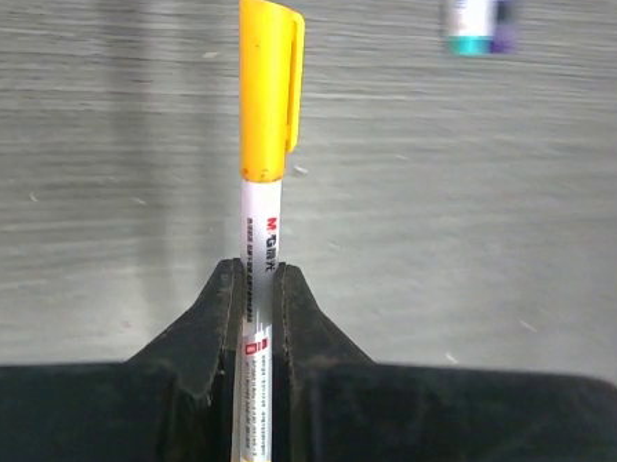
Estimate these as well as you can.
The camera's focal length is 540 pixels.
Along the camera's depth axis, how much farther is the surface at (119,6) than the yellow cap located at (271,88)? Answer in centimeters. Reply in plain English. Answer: The depth gap between the yellow cap located at (271,88) and the farther surface at (119,6) is 5.0 cm.
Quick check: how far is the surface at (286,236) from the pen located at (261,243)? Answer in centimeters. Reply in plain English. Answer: The real-world distance between the surface at (286,236) and the pen located at (261,243) is approximately 8.1 cm.
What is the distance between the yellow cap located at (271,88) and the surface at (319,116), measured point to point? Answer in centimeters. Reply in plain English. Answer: Measured point to point, the yellow cap located at (271,88) and the surface at (319,116) are 8.9 cm apart.
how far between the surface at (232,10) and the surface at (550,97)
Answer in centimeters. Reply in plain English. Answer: The vector from the surface at (232,10) to the surface at (550,97) has a length of 14.7 cm.
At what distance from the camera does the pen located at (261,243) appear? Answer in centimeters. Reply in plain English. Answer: The distance from the camera to the pen located at (261,243) is 13.3 cm.
